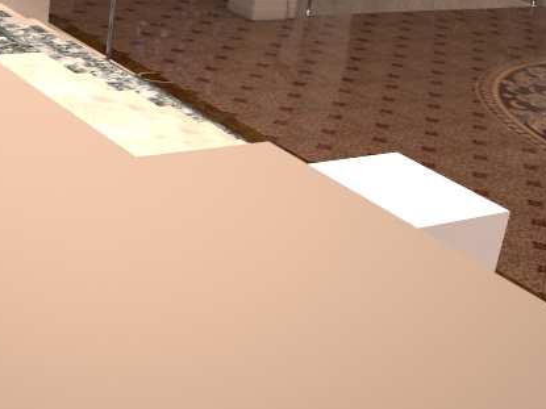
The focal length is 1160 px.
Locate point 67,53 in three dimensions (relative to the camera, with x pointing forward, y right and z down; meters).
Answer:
(7.53, -1.34, -0.98)

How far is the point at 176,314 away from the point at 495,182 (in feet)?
16.7

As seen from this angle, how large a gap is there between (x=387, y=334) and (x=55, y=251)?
4.08 feet

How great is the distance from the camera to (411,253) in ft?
15.5

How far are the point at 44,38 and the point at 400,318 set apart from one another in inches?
173

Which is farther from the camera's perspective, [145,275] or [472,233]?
[472,233]

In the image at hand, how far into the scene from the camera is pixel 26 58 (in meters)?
6.39

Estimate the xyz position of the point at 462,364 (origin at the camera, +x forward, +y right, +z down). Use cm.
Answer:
(391, 64, 54)

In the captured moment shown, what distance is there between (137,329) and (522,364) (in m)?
1.32

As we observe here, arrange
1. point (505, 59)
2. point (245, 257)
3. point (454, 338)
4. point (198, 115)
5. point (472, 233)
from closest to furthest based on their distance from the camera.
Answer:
point (454, 338) < point (245, 257) < point (472, 233) < point (198, 115) < point (505, 59)

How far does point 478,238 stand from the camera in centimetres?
570

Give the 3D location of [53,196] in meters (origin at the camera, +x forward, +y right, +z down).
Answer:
(4.69, -0.90, -0.03)

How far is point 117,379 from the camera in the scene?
11.4 feet

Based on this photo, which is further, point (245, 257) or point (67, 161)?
point (67, 161)

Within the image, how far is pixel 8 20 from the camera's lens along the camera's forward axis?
806 cm

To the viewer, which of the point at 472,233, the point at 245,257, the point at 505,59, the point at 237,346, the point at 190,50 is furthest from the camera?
the point at 505,59

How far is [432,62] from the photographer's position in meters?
11.6

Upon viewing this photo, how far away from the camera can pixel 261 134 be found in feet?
28.8

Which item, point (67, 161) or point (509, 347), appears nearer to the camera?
point (509, 347)

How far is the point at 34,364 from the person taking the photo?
3.49 m

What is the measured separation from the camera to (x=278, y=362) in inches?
147

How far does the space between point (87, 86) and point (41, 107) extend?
47cm

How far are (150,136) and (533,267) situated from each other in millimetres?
2865
